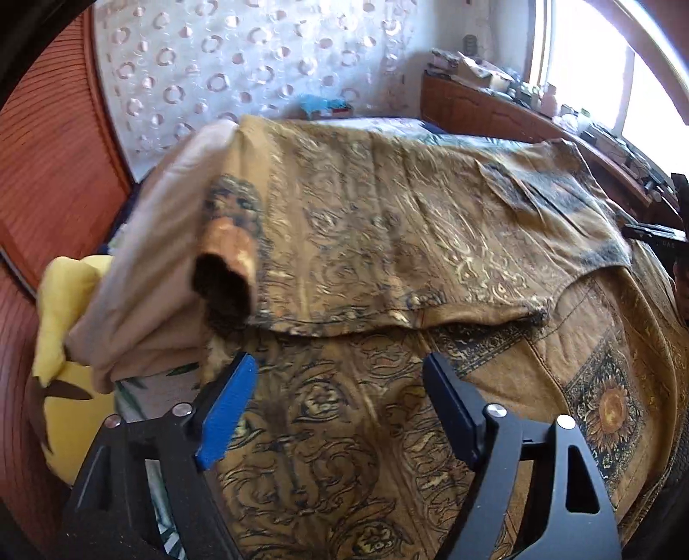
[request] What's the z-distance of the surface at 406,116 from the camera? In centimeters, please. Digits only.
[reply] 181.6
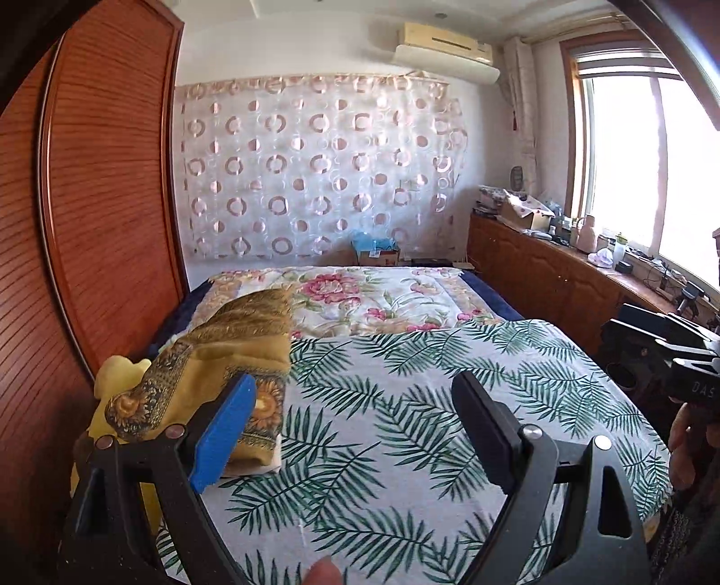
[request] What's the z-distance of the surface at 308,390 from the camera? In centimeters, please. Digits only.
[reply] 34.5
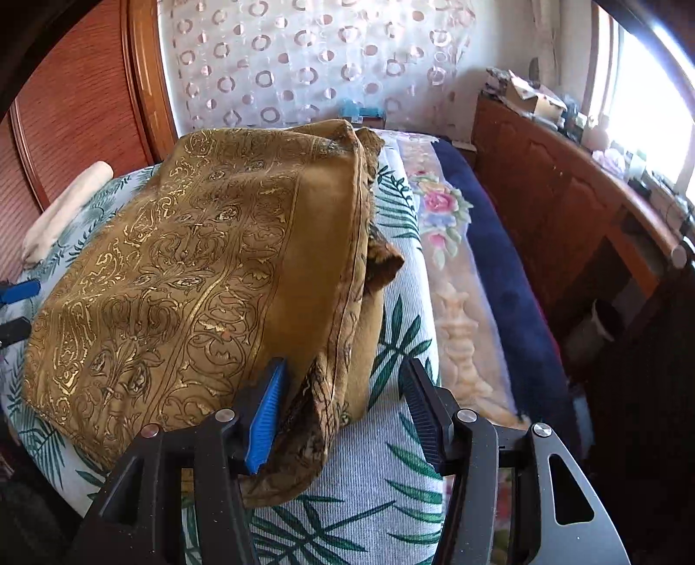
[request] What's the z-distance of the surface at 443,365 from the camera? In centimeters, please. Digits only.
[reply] 46.7
